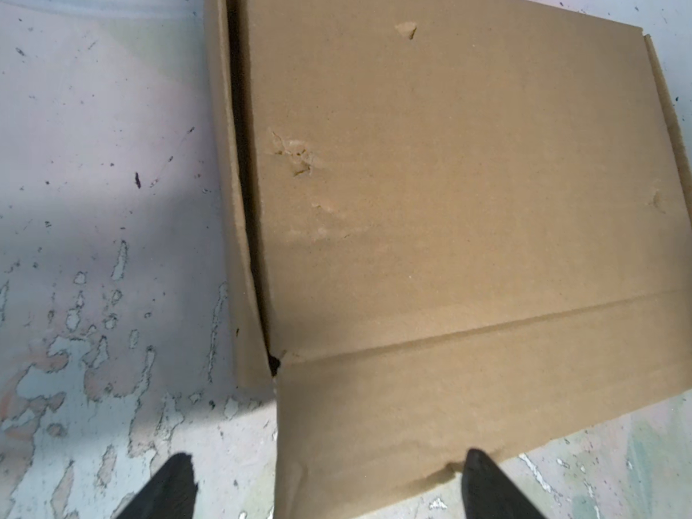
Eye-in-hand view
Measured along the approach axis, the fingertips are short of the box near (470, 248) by 0.084 meters.
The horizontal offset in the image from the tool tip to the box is 0.062 meters right.
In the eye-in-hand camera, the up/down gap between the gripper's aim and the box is 0.009 meters up.
